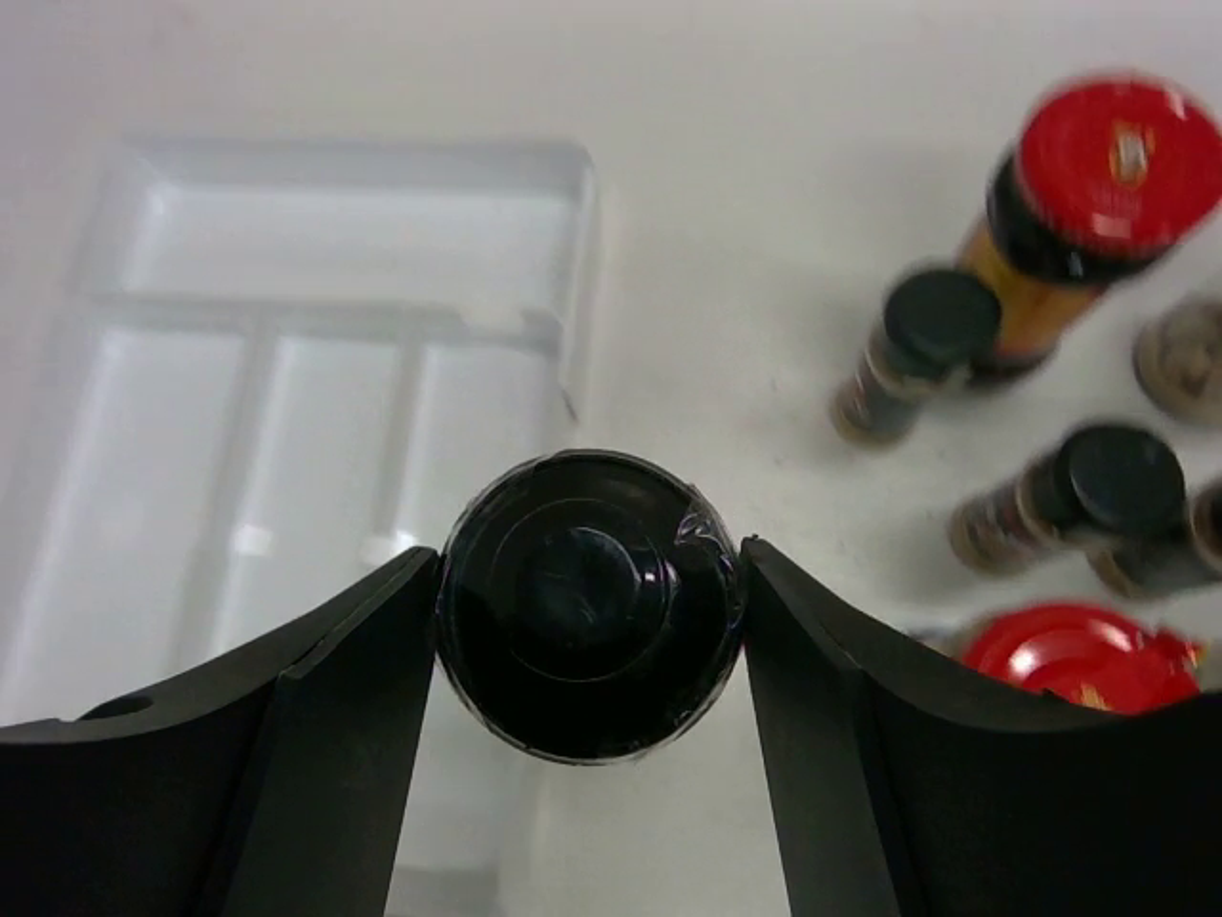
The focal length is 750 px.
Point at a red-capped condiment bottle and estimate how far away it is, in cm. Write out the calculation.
Location: (1110, 176)
Edge pixels: (1008, 152), (1120, 280)
Apparent size = √((1120 - 1008)² + (280 - 152)²) = 170 px
Physical size ≈ 5.8 cm
Distance = focal length × physical size / apparent size = 750 × 5.8 / 170 = 25.6 cm
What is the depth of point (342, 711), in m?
0.10
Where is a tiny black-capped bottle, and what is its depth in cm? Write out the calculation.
Location: (940, 319)
Edge pixels: (872, 336), (954, 380)
Apparent size = √((954 - 872)² + (380 - 336)²) = 93 px
Physical size ≈ 3.4 cm
Distance = focal length × physical size / apparent size = 750 × 3.4 / 93 = 27.4 cm
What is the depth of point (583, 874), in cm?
31.6
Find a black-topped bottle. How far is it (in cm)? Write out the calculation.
Location: (592, 593)
Edge pixels: (589, 451), (589, 763)
Apparent size = 763 - 451 = 312 px
Physical size ≈ 5.4 cm
Distance = focal length × physical size / apparent size = 750 × 5.4 / 312 = 13.0 cm
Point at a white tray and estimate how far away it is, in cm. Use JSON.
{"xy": [319, 339], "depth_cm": 39.3}
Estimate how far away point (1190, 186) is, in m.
0.24
